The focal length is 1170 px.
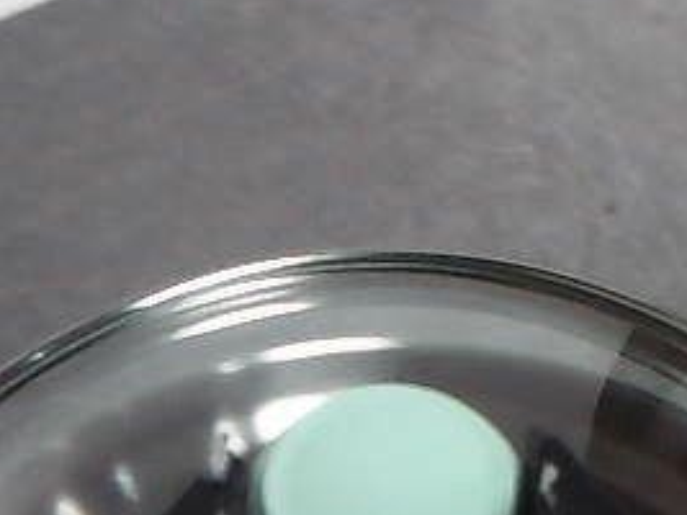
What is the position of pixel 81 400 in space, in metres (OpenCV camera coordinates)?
(-0.042, 0.023, 0.191)

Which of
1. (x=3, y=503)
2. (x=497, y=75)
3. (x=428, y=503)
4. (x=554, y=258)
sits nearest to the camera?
(x=428, y=503)

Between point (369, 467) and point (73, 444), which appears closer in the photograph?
point (369, 467)

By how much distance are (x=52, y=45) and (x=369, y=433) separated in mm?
454

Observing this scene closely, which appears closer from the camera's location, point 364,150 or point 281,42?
point 364,150

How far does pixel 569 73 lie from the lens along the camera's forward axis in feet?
1.778

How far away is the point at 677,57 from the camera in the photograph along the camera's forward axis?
1.826ft

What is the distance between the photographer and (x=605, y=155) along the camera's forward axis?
0.496m

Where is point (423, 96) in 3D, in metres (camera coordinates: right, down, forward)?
(0.036, -0.073, 0.523)

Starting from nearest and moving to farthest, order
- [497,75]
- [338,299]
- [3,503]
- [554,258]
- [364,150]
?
[3,503] → [338,299] → [554,258] → [364,150] → [497,75]

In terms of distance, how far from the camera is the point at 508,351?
0.649ft

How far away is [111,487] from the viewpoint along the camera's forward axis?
19.1 centimetres

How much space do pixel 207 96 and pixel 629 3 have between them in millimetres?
230

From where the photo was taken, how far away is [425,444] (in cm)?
12.1

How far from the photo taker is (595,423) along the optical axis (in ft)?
0.623

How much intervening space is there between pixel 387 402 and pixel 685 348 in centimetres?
8.2

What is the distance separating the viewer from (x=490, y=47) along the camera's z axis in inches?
21.89

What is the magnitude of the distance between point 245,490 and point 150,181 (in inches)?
14.42

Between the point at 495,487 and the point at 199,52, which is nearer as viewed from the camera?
the point at 495,487

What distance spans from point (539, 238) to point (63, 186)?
187mm

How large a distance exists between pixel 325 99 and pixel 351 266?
1.052ft

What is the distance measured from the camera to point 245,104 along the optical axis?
51.1 cm

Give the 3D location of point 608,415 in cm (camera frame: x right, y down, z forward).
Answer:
(4.3, 2.6, 19.0)
